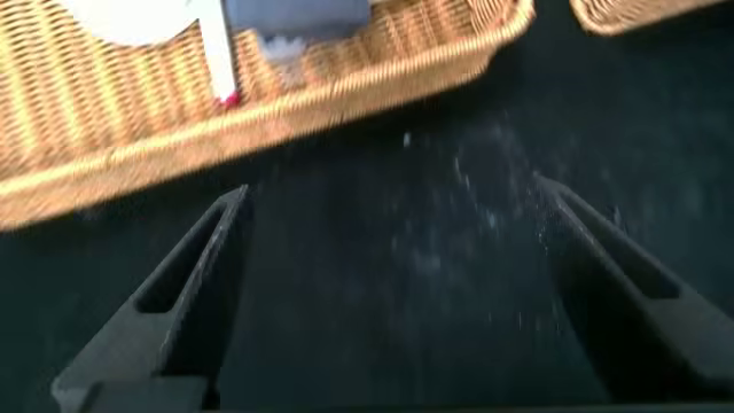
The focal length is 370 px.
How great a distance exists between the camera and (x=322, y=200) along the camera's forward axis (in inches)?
10.97

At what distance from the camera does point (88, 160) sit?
20.7 centimetres

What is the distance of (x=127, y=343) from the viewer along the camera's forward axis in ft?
0.225

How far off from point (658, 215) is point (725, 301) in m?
0.083

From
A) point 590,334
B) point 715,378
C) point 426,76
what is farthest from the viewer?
point 426,76

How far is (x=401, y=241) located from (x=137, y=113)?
215 mm

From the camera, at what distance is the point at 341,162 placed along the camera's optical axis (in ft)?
0.927

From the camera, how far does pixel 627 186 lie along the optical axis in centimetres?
29.4

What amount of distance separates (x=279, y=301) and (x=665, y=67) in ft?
1.204

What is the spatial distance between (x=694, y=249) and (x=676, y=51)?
166 mm

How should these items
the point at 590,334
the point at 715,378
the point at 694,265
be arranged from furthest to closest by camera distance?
the point at 694,265, the point at 590,334, the point at 715,378

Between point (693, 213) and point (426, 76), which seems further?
point (693, 213)

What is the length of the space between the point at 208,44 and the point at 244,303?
0.611 feet

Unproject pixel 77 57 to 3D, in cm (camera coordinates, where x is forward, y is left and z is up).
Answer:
(26.5, 20.4, 10.6)

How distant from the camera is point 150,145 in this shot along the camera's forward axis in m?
0.210

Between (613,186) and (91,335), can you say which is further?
(613,186)

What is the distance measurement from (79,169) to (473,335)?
0.277m

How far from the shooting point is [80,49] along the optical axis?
0.872ft

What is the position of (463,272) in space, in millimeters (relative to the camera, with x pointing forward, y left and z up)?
(280, -79, -51)

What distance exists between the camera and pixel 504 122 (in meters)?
0.293

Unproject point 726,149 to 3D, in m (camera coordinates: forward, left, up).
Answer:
(0.302, -0.302, 0.046)

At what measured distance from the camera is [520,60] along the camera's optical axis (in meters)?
0.299

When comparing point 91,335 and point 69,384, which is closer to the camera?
point 69,384
